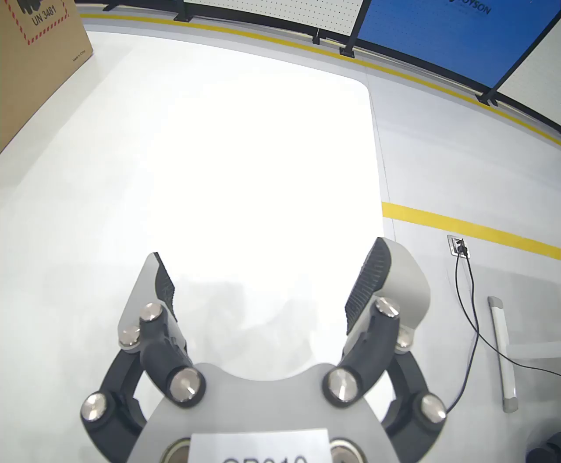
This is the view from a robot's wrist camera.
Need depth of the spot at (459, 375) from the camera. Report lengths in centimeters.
90.8
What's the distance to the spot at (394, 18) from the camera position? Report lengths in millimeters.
1610
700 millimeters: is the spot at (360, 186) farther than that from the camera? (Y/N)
N.
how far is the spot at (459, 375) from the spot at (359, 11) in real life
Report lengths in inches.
99.9
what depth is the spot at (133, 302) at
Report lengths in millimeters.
86
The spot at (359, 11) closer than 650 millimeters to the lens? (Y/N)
N.
